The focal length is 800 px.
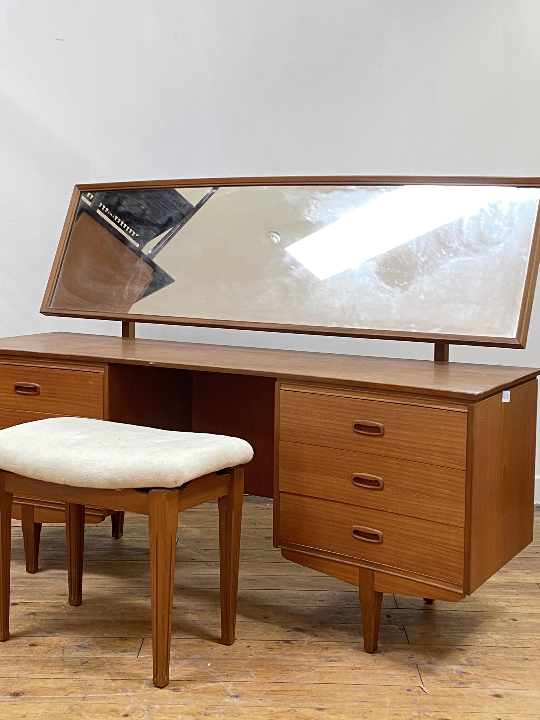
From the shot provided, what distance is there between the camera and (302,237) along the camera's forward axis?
2333mm

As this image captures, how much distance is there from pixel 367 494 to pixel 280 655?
423 millimetres

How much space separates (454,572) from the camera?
1671mm

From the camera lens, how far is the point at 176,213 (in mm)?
2542

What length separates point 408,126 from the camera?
291 cm

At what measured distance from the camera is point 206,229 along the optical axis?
248cm

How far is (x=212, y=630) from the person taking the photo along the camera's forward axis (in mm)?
1955

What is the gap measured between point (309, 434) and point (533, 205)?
84cm

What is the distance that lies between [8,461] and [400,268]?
1131 mm

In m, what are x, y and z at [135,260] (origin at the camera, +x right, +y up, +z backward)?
(-0.44, 0.32, -2.57)

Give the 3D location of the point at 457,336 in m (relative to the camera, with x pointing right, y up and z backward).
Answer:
(0.48, 0.06, -2.05)

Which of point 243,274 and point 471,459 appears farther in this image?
point 243,274

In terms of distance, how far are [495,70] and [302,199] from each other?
103cm

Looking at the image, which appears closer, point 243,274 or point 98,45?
point 243,274

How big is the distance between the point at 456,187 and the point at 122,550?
4.93 feet

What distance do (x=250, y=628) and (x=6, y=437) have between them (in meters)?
0.76

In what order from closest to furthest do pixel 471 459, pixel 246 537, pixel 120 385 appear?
pixel 471 459 → pixel 120 385 → pixel 246 537

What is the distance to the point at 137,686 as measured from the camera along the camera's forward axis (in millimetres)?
1673

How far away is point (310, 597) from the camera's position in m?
2.18

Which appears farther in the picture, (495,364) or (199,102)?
(199,102)

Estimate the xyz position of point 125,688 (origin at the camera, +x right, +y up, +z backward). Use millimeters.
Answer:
(-300, -681, -1658)

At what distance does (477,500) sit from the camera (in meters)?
1.67

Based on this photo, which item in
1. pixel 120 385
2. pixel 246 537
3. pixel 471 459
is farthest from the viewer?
pixel 246 537
